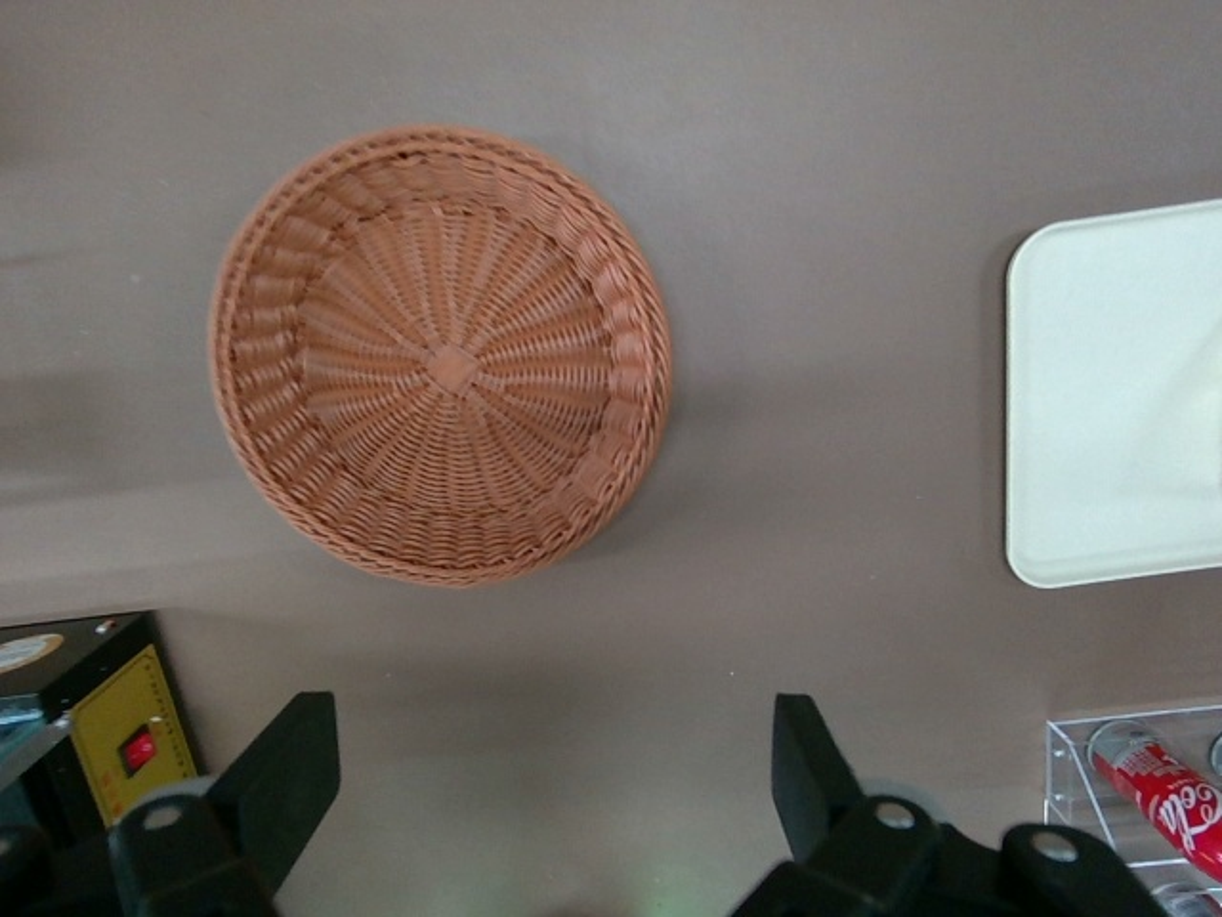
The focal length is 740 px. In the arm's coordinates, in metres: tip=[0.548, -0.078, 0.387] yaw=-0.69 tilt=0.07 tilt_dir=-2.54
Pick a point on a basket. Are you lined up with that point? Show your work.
Basket: pixel (443, 339)
Where the gripper would land: (606, 422)
Gap right in the picture ≈ -0.111 m
Gap up in the picture ≈ 0.058 m
Picture right, in the arm's axes = (cos(yaw), sin(yaw)) = (cos(-0.69), sin(-0.69)) = (0.771, -0.637)
Picture up, in the arm's axes = (-sin(yaw), cos(yaw)) = (0.637, 0.771)
Move = gap right × picture right + gap up × picture up = -0.111 × (0.771, -0.637) + 0.058 × (0.637, 0.771) = (-0.049, 0.115) m
Target = tip + move = (0.548, -0.078) + (-0.049, 0.115) = (0.499, 0.037) m
Distance to move = √((-0.049)² + 0.115²) = 0.125 m
Lined up (within 0.02 m)? 0.125 ≥ 0.02, so no
